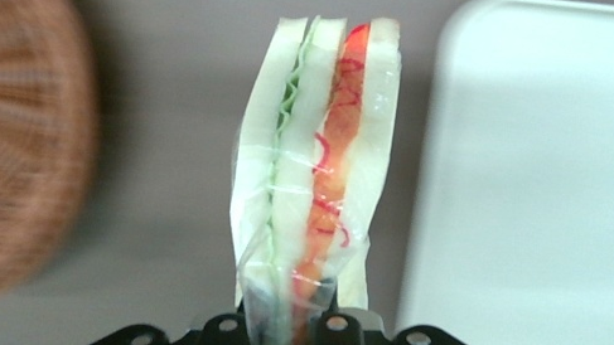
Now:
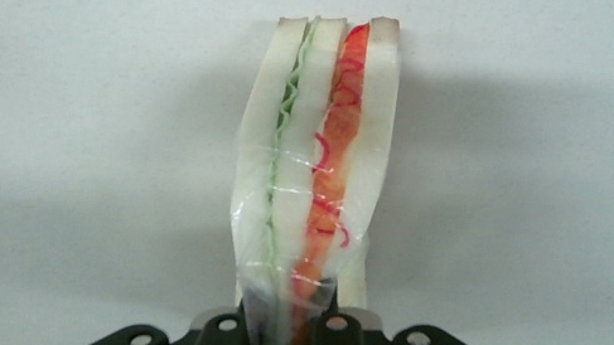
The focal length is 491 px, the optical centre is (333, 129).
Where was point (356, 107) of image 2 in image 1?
moved
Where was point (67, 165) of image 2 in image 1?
[525, 182]
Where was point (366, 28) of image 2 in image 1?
moved
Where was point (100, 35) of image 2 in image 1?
[568, 96]
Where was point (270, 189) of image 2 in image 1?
moved
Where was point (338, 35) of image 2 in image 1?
moved
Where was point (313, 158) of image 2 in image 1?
moved
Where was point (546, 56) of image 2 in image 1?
out of view
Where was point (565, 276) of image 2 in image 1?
out of view
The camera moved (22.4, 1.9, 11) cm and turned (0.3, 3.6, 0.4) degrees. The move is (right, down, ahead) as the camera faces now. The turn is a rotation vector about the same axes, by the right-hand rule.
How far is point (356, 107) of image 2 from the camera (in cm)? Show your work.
Match in image 1: it moved, so can't triangulate
Depth ≈ 15.1 cm
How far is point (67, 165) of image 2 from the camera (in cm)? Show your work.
Match in image 1: (525, 182)
Lens distortion: small
With the camera's turn undone = (525, 182) rotated by (-0.3, -3.6, -0.4) degrees = (491, 182)
Disparity in x = 491 − 67 = 424 px
Pixels from centre = 491 − 333 = 158 px
Depth = (focal length × move right − pixels from centre × move ahead) ÷ disparity = (491 × 22.4 − 158 × 11) ÷ 424 = (10998.4 − 1738) ÷ 424 = 9260.4 ÷ 424 = 21.8 cm
